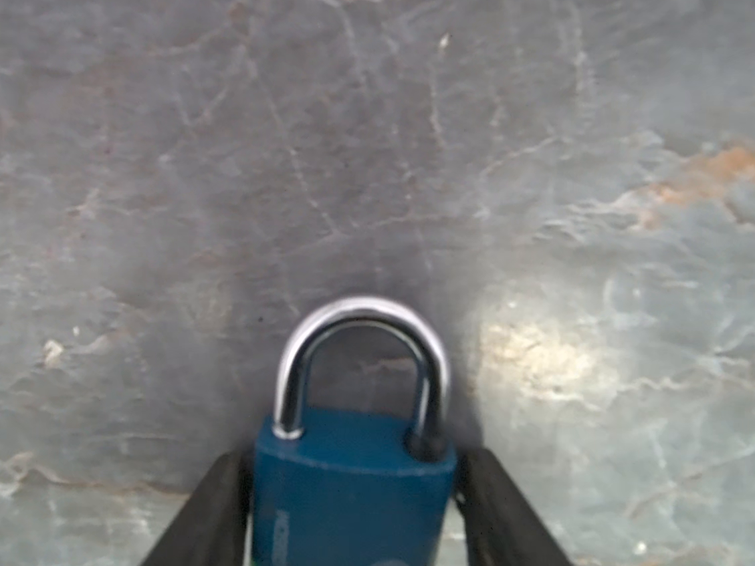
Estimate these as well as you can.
**Question:** Ignoring left-right and up-down, how far ahead of the fingers along the approach axis is the steel shackle at (364,310), in metres?
**Answer:** 0.008 m

**Question:** What move in the plane perpendicular to the gripper's axis makes the tool tip face the steel shackle at (364,310) head-on?
(A) right: 0.004 m and up: 0.036 m
(B) right: 0.004 m and down: 0.036 m
**Answer:** A

